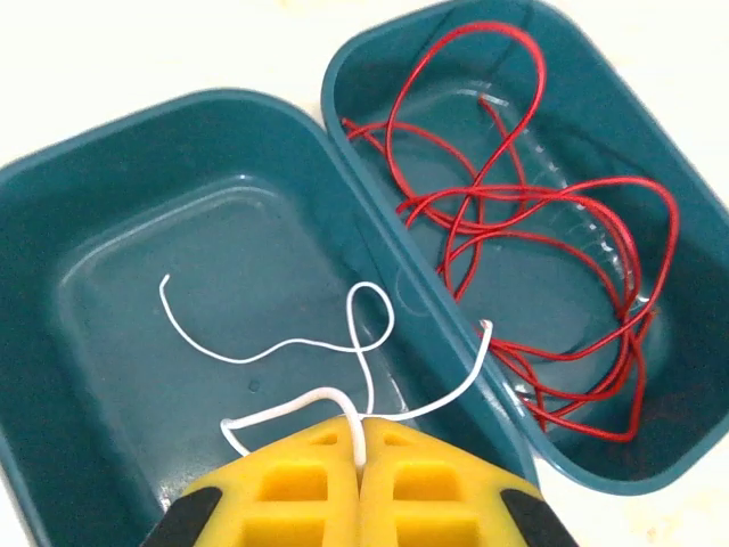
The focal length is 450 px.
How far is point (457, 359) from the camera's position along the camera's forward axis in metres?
0.185

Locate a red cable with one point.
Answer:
[461,228]

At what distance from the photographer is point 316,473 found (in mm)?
71

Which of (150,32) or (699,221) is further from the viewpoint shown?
(150,32)

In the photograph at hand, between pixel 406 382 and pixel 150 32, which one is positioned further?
pixel 150 32

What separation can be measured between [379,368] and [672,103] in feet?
0.997

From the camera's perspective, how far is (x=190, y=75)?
0.901 feet

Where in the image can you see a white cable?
(296, 340)

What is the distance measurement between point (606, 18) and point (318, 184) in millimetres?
294

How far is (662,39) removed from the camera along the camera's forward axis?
351mm

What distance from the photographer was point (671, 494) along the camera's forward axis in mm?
250

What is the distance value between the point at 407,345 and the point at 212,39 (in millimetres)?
228

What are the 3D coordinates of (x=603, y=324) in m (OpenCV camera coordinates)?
(0.148, 0.028, 0.267)

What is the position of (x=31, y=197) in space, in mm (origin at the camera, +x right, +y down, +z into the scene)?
(-137, -33, 186)

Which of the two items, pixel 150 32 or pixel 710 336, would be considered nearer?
pixel 710 336

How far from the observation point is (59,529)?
15.0 cm

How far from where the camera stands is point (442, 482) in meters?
0.072

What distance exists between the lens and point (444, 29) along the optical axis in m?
0.243

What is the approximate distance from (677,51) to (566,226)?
7.87 inches
